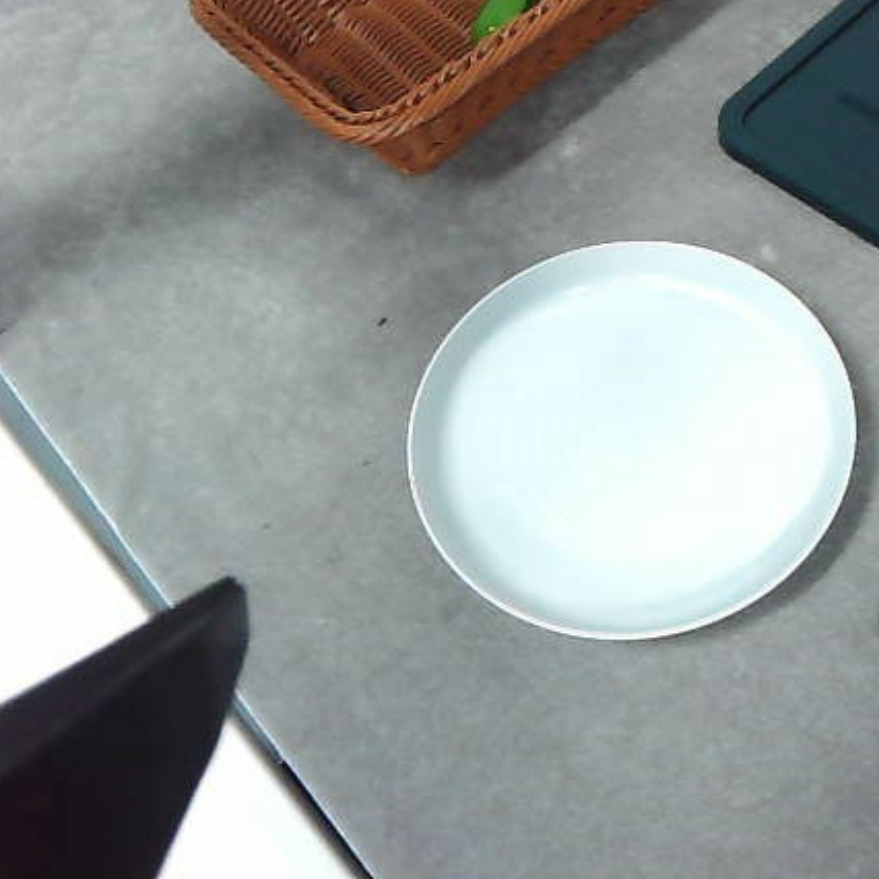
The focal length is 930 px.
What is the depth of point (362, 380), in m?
0.443
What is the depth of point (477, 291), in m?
0.458
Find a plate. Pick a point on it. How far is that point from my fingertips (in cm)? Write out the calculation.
Where the fingertips would meet: pixel (570, 604), depth ≈ 12.3 cm
Plate: pixel (632, 424), depth ≈ 40.2 cm
Ahead = object depth − fingertip depth = 40.2 − 12.3 = 27.9 cm
Right of the fingertips ≈ 2.9 cm
Down from the fingertips ≈ -1.1 cm
Straight-line distance = √(ahead² + right² + down²) = √(27.9² + 2.9² + (-1.1)²) = 28.1 cm
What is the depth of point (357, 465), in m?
0.419
